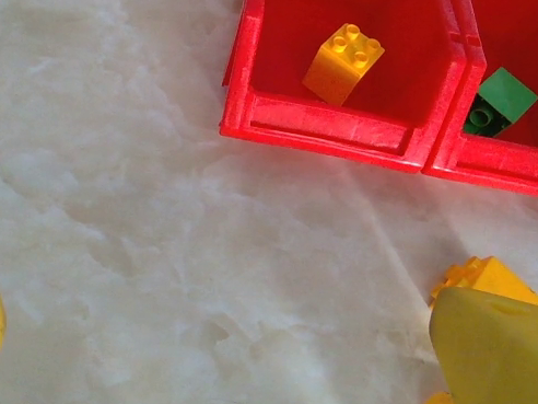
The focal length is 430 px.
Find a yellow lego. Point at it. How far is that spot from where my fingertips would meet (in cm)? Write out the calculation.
Where the fingertips would meet: at (217, 307), depth ≈ 9.4 cm
Yellow lego: at (348, 54), depth ≈ 26.7 cm
Ahead = object depth - fingertip depth = 26.7 - 9.4 = 17.3 cm
Right of the fingertips ≈ 8.3 cm
Down from the fingertips ≈ -9.4 cm
Distance = √(ahead² + right² + down²) = √(17.3² + 8.3² + (-9.4)²) = 21.4 cm
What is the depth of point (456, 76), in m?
0.228
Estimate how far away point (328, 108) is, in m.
0.239
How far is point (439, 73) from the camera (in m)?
0.233
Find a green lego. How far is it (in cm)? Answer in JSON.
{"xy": [503, 100], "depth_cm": 28.0}
